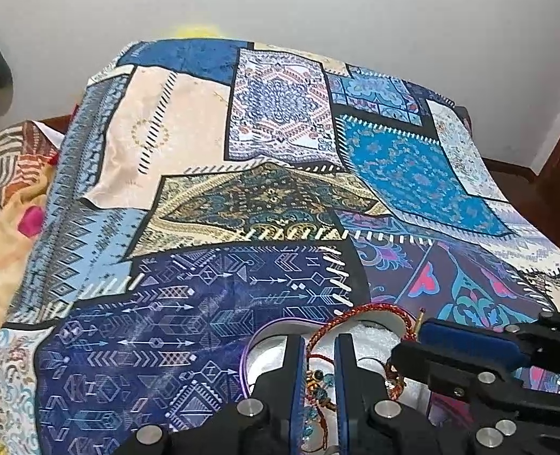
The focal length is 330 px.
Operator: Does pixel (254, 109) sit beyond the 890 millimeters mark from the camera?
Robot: No.
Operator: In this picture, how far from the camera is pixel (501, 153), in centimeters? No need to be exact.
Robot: 168 centimeters.
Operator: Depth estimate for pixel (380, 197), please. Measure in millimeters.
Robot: 361 millimeters.
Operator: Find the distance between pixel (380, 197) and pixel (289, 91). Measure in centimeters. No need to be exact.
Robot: 30 centimeters.
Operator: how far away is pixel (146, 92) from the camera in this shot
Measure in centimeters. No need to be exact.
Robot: 43 centimeters.
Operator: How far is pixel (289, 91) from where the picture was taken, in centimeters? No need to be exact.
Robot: 55 centimeters.
